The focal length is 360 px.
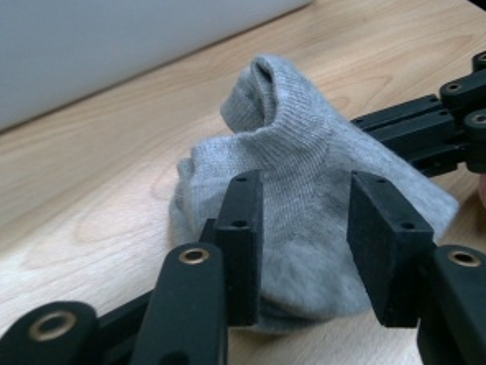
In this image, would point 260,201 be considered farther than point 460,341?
Yes

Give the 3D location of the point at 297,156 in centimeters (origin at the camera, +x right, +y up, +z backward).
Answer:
(1.5, 0.7, -9.8)

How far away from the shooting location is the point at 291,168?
0.326 feet

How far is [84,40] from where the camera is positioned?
139mm

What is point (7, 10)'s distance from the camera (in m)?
0.113

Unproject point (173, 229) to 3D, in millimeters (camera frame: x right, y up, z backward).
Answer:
(-24, -16, -128)

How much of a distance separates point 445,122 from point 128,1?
4.97 inches

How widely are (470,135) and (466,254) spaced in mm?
62

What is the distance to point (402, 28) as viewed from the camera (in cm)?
27.7

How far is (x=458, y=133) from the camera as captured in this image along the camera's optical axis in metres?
0.116

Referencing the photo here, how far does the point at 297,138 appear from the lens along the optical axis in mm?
96

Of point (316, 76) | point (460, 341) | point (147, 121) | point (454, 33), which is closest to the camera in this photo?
point (460, 341)

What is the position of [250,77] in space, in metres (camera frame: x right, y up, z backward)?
(0.002, 0.032, -0.109)

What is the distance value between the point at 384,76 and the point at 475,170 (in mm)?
126

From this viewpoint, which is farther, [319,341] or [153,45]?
[153,45]

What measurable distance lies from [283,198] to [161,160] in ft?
0.216

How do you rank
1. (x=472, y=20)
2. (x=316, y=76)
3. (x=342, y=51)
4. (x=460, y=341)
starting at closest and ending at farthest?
(x=460, y=341) < (x=316, y=76) < (x=342, y=51) < (x=472, y=20)

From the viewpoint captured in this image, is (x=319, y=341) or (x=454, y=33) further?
(x=454, y=33)

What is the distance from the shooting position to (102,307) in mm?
110

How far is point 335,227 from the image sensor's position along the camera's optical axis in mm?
100

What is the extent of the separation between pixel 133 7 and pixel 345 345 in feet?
0.492

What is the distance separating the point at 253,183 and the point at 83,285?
2.57 inches

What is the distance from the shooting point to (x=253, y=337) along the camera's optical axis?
113 millimetres
